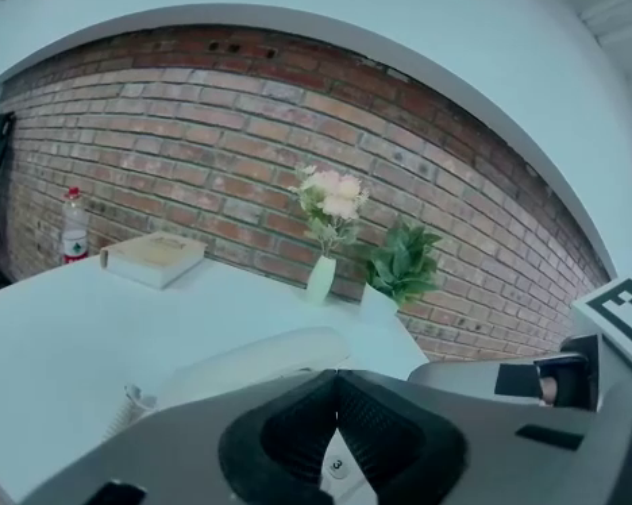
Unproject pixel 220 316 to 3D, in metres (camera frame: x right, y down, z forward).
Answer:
(-0.169, 0.110, 0.334)

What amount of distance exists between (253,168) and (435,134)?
53.4 cm

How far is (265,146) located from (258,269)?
0.340 m

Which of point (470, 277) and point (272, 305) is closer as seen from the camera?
point (272, 305)

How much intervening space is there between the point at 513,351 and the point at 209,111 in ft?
5.143

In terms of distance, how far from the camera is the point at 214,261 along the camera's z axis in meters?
0.562

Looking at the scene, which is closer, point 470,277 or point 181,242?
point 181,242

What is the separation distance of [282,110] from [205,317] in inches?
21.22

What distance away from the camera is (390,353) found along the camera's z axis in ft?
1.243

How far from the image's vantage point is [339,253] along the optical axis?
0.575m

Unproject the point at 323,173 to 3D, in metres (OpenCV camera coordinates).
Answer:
(0.015, -0.181, 0.454)

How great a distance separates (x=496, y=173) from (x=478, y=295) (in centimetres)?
44.1

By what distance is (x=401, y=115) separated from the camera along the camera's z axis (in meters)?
0.502

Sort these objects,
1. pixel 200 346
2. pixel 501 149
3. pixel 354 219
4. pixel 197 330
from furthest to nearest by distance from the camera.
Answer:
pixel 501 149 → pixel 354 219 → pixel 197 330 → pixel 200 346

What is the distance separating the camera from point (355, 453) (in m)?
0.074

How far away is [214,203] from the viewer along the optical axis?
0.546m

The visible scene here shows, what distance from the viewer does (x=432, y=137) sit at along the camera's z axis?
0.512 m

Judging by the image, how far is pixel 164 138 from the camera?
0.508 meters

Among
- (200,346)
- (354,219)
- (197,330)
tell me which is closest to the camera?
(200,346)

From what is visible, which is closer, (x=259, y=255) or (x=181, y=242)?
(x=181, y=242)

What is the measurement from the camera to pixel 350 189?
39.5 centimetres

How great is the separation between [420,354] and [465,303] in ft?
1.205

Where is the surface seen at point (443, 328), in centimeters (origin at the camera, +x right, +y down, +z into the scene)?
(46.5, 27.5, 62.9)
